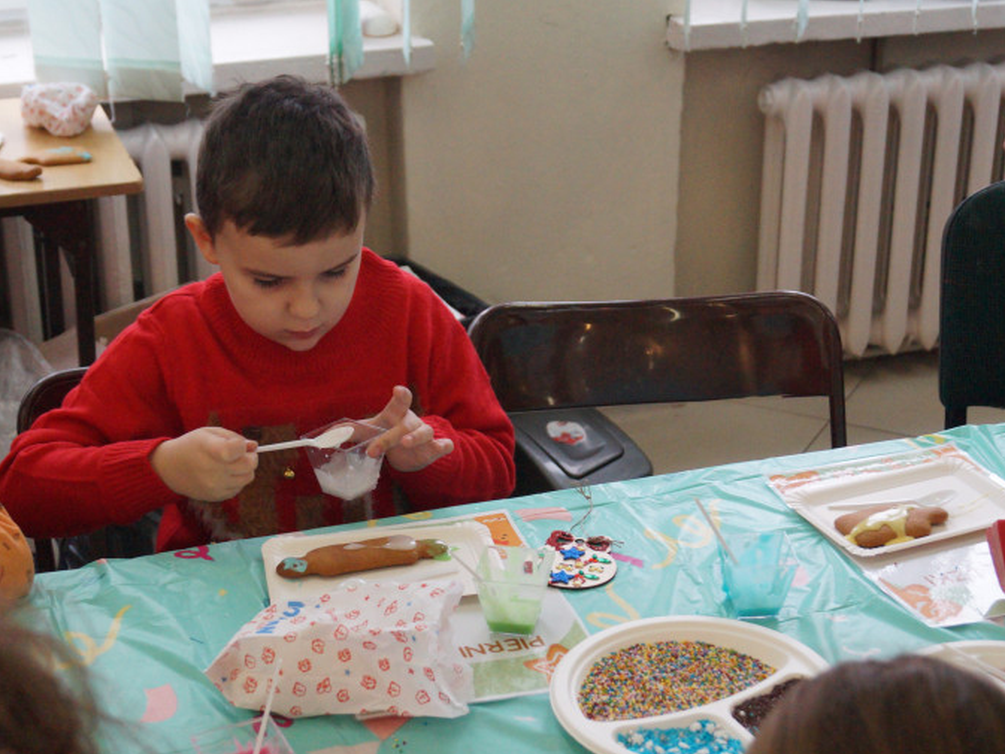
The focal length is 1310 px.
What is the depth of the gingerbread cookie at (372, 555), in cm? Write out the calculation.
Edges: (276, 569), (446, 544)
Actual size ~ 16.4 cm
Size in the image = sqrt((446 - 276)**2 + (569 - 544)**2) = 172 px
Distance from the camera = focal length * actual size / size in the image = 1310 * 16.4 / 172 = 124.9 cm
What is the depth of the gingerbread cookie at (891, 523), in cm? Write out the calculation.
Edges: (841, 534), (945, 511)
Actual size ~ 10.6 cm
Size in the image = sqrt((945 - 841)**2 + (534 - 511)**2) = 107 px
Distance from the camera = focal length * actual size / size in the image = 1310 * 10.6 / 107 = 129.8 cm
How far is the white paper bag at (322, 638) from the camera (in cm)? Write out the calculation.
Edges: (206, 675), (466, 662)
Actual size ~ 20.6 cm
Size in the image = sqrt((466 - 206)**2 + (675 - 662)**2) = 260 px
Distance from the camera = focal length * actual size / size in the image = 1310 * 20.6 / 260 = 103.8 cm
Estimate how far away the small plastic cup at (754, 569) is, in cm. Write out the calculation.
Edges: (759, 532), (759, 617)
Actual size ~ 7.6 cm
Size in the image = 617 - 532 = 85 px
Distance from the camera = focal length * actual size / size in the image = 1310 * 7.6 / 85 = 117.1 cm
